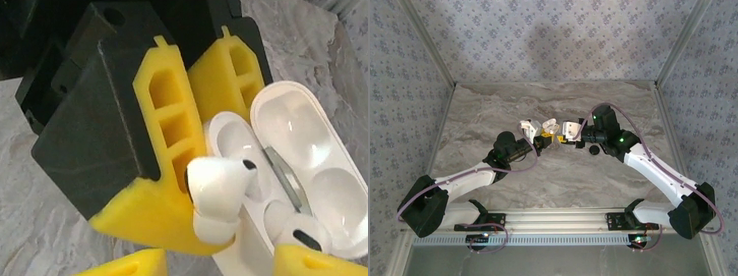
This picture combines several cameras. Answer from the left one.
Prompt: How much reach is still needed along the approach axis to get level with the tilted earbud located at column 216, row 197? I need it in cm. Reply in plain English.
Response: About 0.7 centimetres along the axis.

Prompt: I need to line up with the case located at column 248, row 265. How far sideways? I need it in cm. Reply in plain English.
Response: 0.7 centimetres right.

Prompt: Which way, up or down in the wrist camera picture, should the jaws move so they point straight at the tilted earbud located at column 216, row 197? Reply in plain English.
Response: Move the hand up.

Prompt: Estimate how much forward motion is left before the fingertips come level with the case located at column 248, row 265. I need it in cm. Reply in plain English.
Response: It's 0.8 centimetres.

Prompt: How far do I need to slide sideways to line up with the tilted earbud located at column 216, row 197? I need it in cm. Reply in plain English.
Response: 0.1 centimetres left, approximately.

